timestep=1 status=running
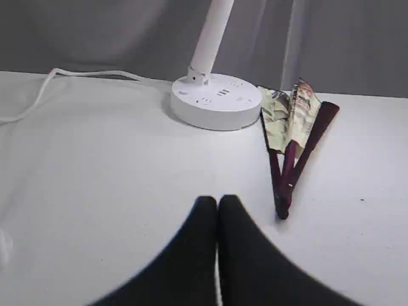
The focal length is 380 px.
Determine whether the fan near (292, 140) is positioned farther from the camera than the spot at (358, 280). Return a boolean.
True

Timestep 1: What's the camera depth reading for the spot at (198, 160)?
The camera sees the spot at (198, 160) at a depth of 48.0 centimetres.

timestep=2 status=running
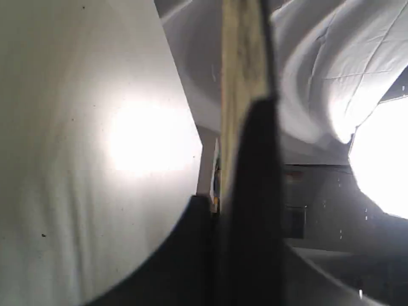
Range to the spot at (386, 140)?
Along the camera's viewing axis, the spot at (386, 140) is 269.5 centimetres out.

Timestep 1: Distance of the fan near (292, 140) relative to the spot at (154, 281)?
The actual distance between the spot at (154, 281) and the fan near (292, 140) is close to 47.5 centimetres.

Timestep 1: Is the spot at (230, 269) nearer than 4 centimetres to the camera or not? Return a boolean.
False

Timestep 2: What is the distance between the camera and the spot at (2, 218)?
The spot at (2, 218) lies at roughly 23.2 centimetres from the camera.

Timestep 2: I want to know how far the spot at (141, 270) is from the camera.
Along the camera's viewing axis, the spot at (141, 270) is 7.6 centimetres out.

